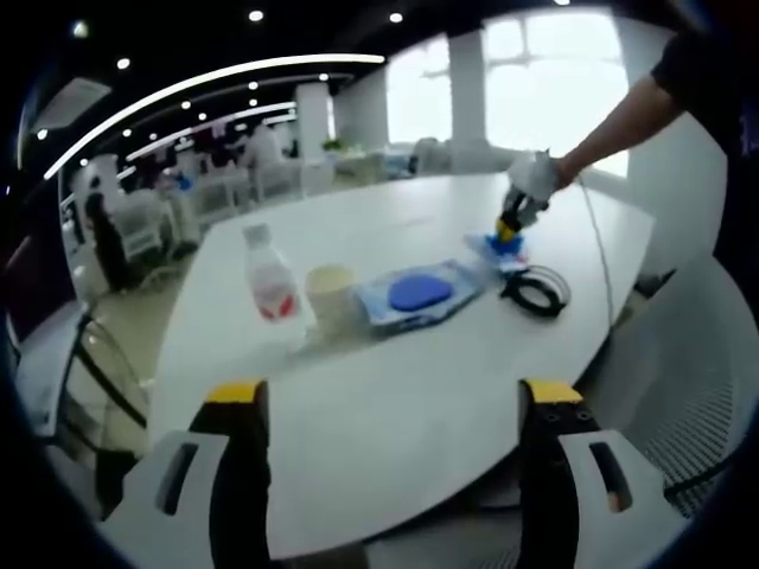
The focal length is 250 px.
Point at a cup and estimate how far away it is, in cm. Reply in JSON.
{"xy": [330, 295], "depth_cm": 29.9}
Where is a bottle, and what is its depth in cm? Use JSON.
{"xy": [273, 283], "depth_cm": 26.1}
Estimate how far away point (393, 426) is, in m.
0.225
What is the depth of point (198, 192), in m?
1.837
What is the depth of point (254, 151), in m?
2.073
